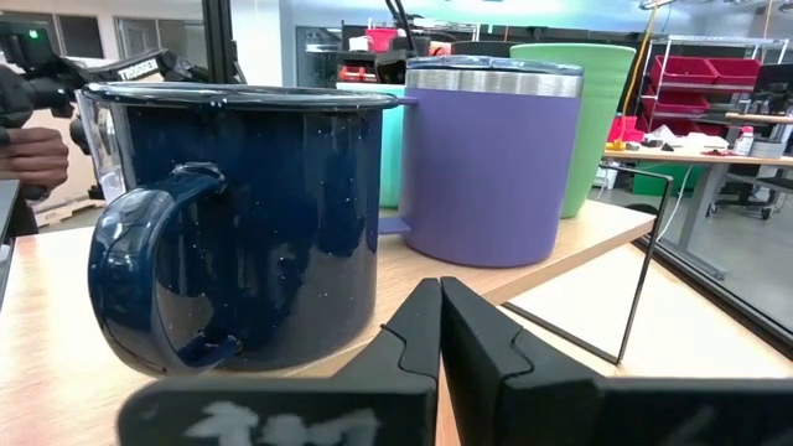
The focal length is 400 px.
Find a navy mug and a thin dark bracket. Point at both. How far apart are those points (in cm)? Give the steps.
Navy mug: at (232, 265), depth ≈ 11.5 cm
Thin dark bracket: at (552, 327), depth ≈ 42.5 cm
Difference across the image ≈ 23.3 cm
Depth difference = 42.5 − 11.5 = 31.0 cm
Distance = √(difference across the image² + depth difference²) = √(23.3² + 31.0²) = 38.8 cm
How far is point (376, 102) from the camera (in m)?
0.122
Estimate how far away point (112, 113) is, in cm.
10.7
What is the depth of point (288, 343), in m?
0.129
